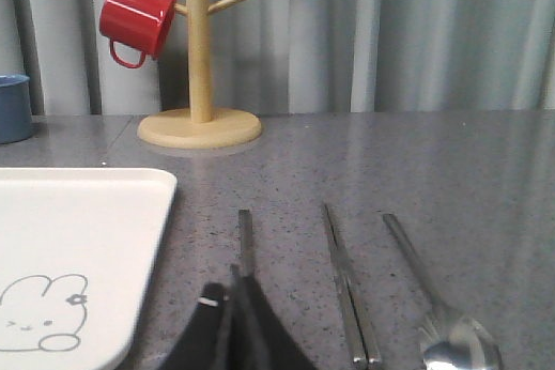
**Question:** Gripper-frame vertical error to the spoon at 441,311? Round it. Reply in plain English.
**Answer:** It's 4in down in the gripper's frame.

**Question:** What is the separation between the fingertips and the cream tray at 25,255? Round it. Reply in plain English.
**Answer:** Around 11in, I'd say.

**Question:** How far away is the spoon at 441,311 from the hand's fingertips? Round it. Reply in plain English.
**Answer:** 8in from the fingertips.

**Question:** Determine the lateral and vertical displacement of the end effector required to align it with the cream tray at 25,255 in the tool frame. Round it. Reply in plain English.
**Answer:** Go 5in left and 4in down.

